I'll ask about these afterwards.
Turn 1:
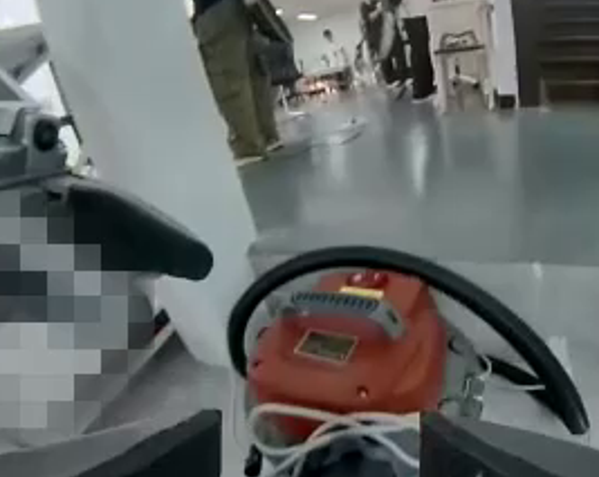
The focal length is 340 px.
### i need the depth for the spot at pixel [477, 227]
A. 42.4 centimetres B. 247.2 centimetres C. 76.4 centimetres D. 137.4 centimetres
C

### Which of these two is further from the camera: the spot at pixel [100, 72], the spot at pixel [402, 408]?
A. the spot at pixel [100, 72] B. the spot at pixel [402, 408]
A

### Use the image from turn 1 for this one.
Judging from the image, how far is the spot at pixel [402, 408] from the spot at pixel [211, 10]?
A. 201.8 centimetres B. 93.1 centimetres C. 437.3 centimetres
A

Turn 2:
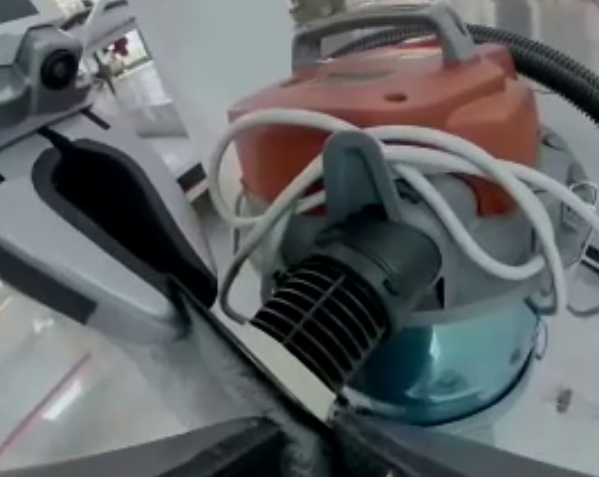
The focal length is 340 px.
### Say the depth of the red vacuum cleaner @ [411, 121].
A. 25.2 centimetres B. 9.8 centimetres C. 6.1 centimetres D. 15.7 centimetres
D

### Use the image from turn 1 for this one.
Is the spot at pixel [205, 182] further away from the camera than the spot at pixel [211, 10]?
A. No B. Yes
A

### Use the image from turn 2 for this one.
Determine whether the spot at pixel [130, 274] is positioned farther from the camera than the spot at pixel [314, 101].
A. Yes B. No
B

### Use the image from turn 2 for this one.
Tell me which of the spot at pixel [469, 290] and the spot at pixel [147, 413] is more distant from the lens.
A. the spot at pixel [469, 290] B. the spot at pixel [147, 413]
B

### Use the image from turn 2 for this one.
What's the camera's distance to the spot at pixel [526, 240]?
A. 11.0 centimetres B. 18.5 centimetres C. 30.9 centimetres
B

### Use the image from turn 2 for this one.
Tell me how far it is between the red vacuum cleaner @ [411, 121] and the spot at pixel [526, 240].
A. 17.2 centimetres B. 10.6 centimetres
B

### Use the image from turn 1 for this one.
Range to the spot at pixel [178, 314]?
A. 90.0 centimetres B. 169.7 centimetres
A

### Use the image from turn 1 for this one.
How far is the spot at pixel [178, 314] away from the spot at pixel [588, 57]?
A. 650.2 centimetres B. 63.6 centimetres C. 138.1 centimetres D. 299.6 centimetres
D

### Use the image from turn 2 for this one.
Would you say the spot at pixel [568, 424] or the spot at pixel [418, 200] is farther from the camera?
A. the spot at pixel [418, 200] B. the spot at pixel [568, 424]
B

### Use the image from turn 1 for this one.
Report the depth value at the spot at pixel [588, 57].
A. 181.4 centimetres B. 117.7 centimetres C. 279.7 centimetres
A

